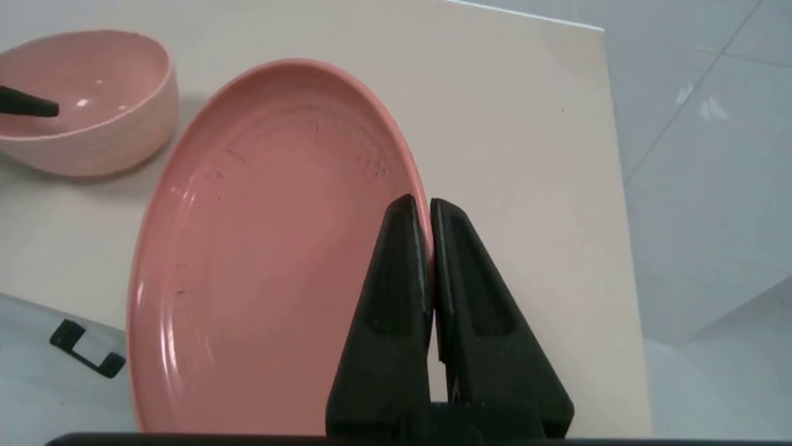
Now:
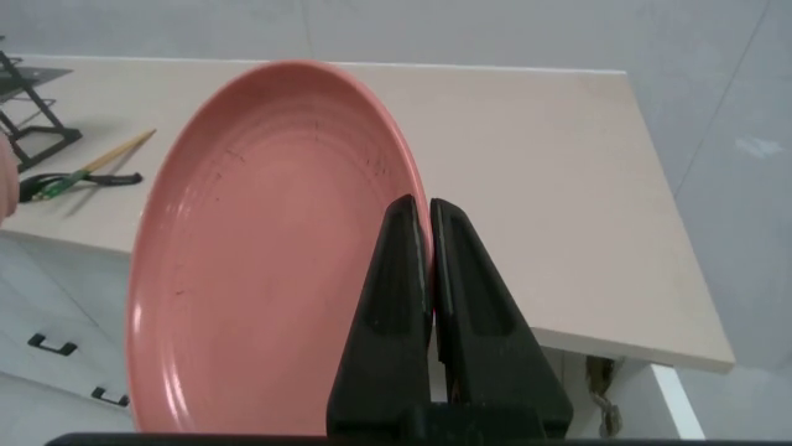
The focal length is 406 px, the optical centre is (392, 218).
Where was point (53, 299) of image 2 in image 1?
out of view
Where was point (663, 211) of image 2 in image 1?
[613, 229]
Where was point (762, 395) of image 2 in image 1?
[665, 366]
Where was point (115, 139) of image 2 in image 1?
out of view
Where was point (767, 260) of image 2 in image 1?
[702, 250]
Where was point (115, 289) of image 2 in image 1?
out of view
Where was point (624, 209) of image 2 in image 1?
[567, 222]
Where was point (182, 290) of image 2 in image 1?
moved
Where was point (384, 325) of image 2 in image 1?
on the gripper
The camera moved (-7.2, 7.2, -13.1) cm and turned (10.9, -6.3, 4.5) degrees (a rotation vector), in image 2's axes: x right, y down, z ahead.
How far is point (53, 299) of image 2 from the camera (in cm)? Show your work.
In image 1: out of view, so can't triangulate
Estimated depth: about 66.4 cm
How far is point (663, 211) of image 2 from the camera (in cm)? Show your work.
In image 1: (613, 229)
Lens distortion: small
With the camera's turn undone = (613, 229) rotated by (-10.9, 6.3, -4.5) degrees = (684, 290)
Shift in y = 290 - 211 = 79 px
Pixels from centre = 290 - 218 = 72 px
Depth = (focal length * move down - pixels from centre * move ahead) / shift = (406 * 7.2 - 72 * (-13.1)) / 79 = (2923.2 - (-943.2)) / 79 = 3866.4 / 79 = 48.9 cm
